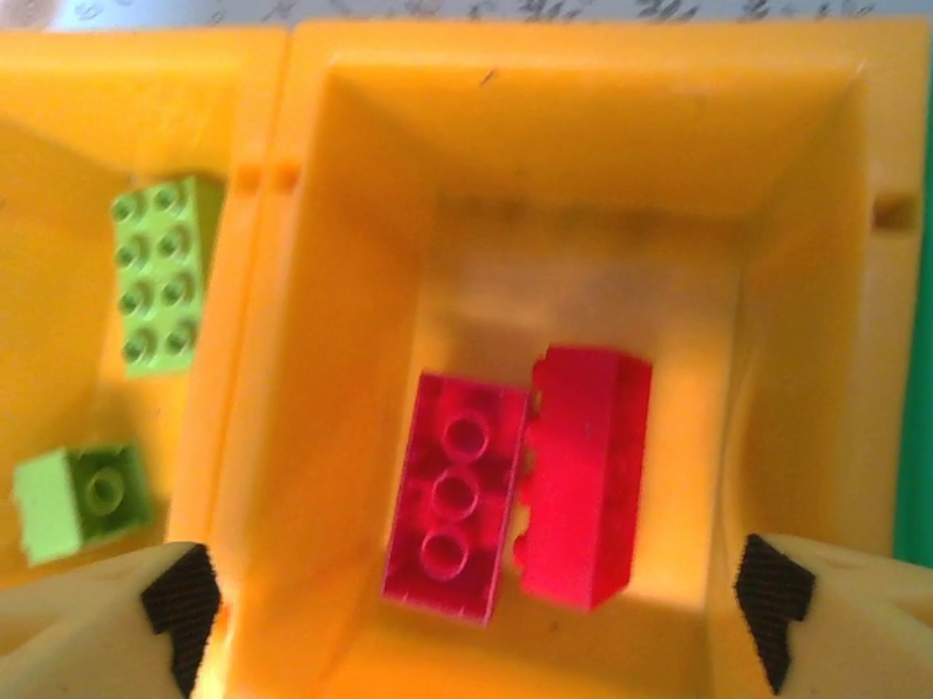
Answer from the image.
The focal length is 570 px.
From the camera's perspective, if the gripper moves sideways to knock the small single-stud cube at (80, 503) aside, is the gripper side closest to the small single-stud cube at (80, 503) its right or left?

left

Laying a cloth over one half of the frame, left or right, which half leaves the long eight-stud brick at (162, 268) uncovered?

right

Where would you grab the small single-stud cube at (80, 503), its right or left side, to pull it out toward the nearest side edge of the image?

left

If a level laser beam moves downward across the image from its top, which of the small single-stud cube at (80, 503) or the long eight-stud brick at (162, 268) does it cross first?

the long eight-stud brick

